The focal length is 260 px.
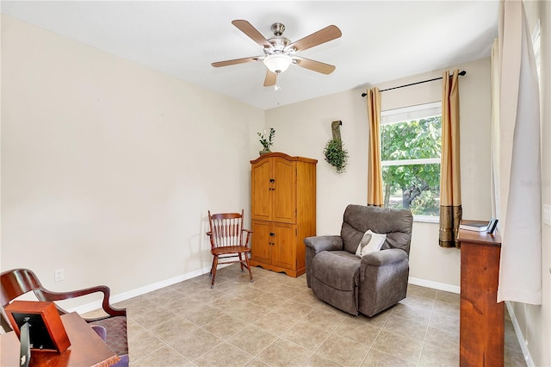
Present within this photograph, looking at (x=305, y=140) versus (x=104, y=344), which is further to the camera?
(x=305, y=140)

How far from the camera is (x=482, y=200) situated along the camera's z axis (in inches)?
117

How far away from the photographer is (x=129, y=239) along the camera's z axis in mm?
3021

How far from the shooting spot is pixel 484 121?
2955 mm

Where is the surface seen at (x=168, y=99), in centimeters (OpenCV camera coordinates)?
(-139, -109, 342)

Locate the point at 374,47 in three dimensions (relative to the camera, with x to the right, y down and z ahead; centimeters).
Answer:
(103, -142, 275)

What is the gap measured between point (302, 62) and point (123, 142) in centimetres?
215

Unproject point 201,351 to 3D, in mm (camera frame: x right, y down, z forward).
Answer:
(-567, 1289, 2025)

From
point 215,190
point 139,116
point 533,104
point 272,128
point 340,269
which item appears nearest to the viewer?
point 533,104

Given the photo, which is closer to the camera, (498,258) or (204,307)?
(498,258)

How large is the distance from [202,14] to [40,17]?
4.66ft

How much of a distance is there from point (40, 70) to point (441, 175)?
4.26 meters

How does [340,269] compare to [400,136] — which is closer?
[340,269]

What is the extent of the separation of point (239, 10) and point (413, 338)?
10.1ft

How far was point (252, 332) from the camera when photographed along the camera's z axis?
2.27 metres

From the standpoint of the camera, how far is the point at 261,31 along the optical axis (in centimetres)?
247

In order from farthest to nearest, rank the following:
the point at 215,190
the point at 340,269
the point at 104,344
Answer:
the point at 215,190
the point at 340,269
the point at 104,344

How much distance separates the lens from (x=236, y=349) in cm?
205

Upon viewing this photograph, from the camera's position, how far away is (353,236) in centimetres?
318

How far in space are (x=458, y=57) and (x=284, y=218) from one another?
2.84m

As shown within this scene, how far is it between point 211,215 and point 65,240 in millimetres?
1638

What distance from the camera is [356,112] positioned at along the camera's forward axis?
12.7ft

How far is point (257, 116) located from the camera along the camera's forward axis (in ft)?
15.8
